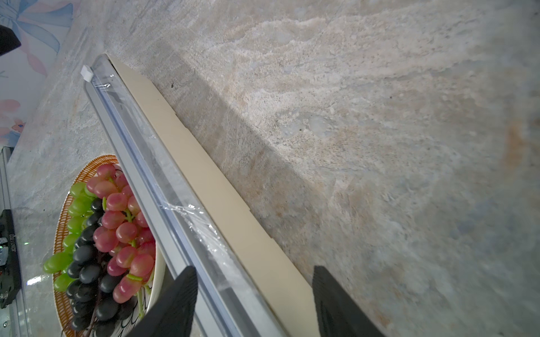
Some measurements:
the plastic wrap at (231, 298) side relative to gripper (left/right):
left
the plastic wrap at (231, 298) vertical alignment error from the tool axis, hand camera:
down 1.7 centimetres
